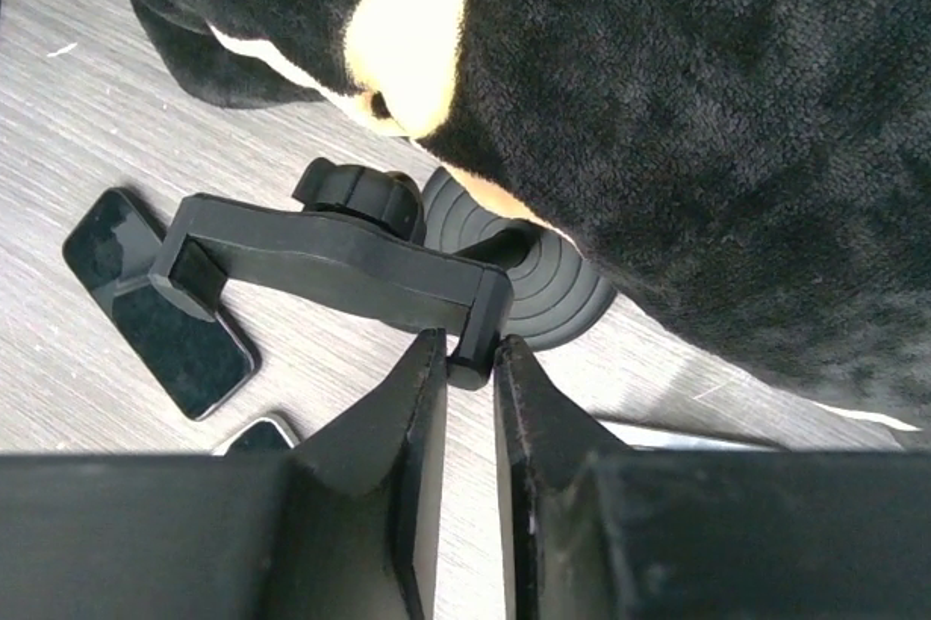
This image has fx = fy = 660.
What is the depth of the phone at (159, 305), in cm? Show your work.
Real size ≈ 14.6 cm
Endpoints: (87, 213), (229, 394)
Size in the image = √((229 − 87)² + (394 − 213)²) = 230 px
Distance from the camera = focal length × real size / size in the image = 660 × 14.6 / 230 = 41.9 cm
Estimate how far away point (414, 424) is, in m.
0.090
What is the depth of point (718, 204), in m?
0.159
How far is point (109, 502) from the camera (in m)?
0.033
